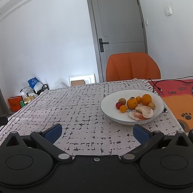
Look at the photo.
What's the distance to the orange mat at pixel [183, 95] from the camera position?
15.7 inches.

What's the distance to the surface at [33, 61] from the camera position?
72.9 inches.

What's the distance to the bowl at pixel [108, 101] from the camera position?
15.5 inches.

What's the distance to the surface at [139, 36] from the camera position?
61.7 inches.

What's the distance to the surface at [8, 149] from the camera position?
1.9 inches.

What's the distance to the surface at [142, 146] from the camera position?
2.6 inches.

